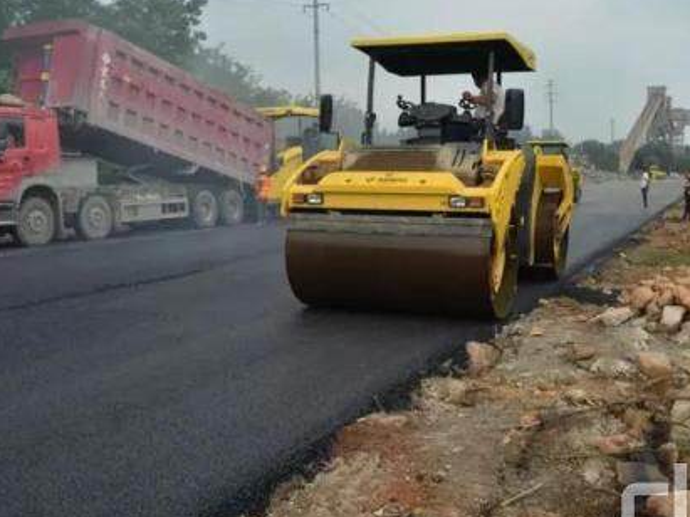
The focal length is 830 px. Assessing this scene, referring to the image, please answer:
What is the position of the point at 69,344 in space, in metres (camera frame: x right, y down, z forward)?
(-1.97, 0.62, 6.08)

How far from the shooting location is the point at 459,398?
4775 millimetres

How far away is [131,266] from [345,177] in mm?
4885

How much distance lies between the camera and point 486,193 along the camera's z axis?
5935 millimetres

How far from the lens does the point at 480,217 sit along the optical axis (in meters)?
6.00

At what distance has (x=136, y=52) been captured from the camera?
15.2 metres

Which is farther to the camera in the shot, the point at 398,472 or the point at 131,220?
the point at 131,220

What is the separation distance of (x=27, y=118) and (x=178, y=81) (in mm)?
3463

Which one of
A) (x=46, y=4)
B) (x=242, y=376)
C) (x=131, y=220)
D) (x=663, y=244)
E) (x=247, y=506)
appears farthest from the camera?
(x=46, y=4)

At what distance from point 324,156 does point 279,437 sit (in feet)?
11.1

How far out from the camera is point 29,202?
14.2 metres

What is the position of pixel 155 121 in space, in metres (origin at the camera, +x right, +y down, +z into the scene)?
(-3.59, -2.60, 15.91)

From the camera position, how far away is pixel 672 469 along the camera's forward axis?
11.3ft

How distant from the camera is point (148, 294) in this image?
8.22 metres

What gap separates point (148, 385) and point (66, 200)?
10.7 metres

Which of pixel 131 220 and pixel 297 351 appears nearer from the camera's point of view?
pixel 297 351

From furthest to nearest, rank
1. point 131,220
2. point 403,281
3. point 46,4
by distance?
point 46,4 → point 131,220 → point 403,281

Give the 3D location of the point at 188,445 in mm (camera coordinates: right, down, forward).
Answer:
(-735, 884, 3984)

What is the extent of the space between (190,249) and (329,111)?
5.81 meters

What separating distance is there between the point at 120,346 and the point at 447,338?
2.34 meters

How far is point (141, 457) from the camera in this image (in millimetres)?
3846

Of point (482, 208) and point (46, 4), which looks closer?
point (482, 208)

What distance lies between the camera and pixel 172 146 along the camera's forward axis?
16436mm
